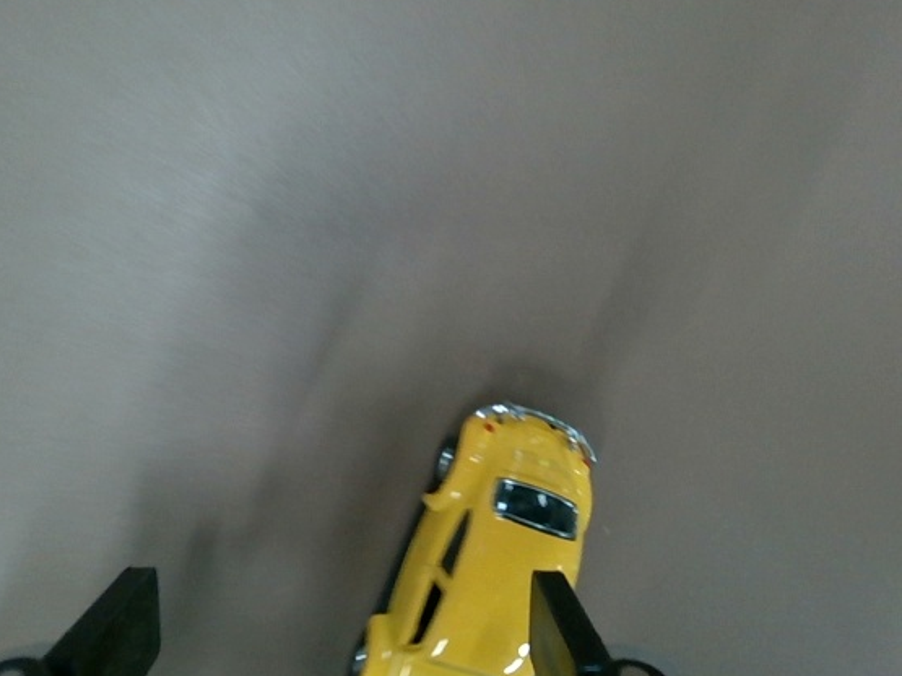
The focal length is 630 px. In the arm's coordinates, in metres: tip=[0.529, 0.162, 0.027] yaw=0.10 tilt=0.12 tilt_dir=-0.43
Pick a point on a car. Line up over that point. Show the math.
Car: at (441, 652)
Where the gripper would land: (343, 530)
Offset right in the image ≈ 0.023 m
Offset up in the image ≈ -0.016 m
Image right, in the arm's axes = (cos(yaw), sin(yaw)) = (cos(0.10), sin(0.10)) = (0.995, 0.100)
Image up, in the arm's axes = (-sin(yaw), cos(yaw)) = (-0.100, 0.995)
Move = offset right × image right + offset up × image up = 0.023 × (0.995, 0.100) + (-0.016) × (-0.100, 0.995) = (0.024, -0.014) m
Target = tip + move = (0.529, 0.162) + (0.024, -0.014) = (0.553, 0.148) m
Length of the move = √(0.024² + (-0.014)²) = 0.028 m
Lined up already (within 0.02 m)? 0.028 ≥ 0.02, so no
